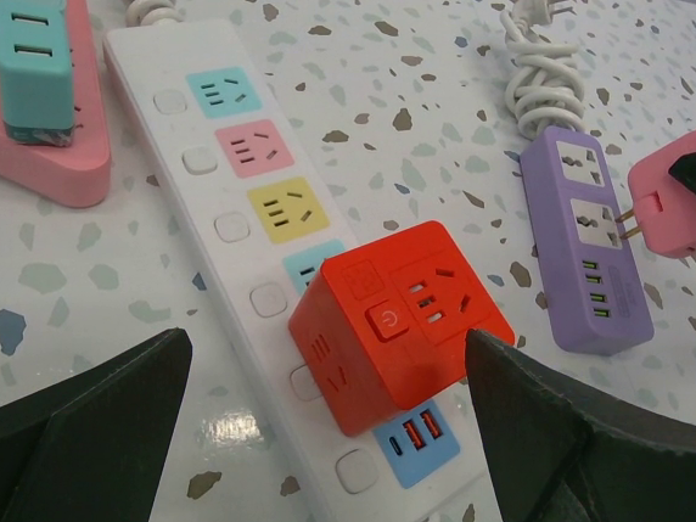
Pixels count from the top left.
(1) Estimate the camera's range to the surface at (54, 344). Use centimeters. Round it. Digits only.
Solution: 21
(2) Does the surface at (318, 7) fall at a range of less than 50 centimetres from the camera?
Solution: yes
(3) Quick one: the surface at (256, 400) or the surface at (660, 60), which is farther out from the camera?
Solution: surface at (660, 60)
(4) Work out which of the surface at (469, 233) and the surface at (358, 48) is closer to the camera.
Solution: surface at (469, 233)
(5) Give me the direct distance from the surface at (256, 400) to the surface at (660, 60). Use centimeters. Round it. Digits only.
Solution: 56
